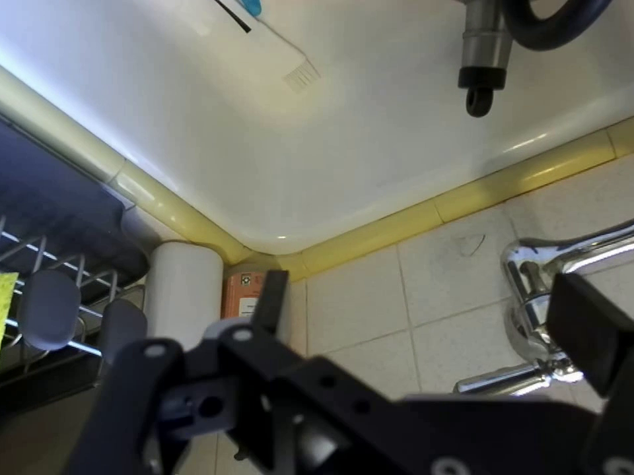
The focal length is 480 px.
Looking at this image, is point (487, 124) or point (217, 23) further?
point (217, 23)

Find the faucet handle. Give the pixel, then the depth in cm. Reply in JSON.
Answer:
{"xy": [501, 380], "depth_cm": 27.1}

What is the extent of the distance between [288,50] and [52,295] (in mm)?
319

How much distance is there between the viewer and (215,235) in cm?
47.9

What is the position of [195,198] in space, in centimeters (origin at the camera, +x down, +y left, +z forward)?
(-3.7, 11.3, 45.5)

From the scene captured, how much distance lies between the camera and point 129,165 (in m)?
0.409

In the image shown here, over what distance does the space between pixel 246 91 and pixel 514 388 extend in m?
0.400

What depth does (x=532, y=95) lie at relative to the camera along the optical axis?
0.419 metres

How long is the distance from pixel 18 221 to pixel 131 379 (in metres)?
0.340

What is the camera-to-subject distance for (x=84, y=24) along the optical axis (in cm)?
38.9

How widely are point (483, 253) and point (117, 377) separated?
37.5 centimetres

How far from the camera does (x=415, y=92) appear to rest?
1.596 feet

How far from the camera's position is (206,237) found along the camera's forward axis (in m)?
0.473

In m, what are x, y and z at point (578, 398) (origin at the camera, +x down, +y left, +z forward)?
(0.112, -0.180, 0.331)

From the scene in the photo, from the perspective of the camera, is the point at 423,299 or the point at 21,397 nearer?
the point at 423,299

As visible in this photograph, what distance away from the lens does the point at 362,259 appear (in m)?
0.496

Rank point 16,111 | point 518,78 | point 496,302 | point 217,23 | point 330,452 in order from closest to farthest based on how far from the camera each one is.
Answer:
point 330,452
point 16,111
point 496,302
point 518,78
point 217,23

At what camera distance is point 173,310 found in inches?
16.45
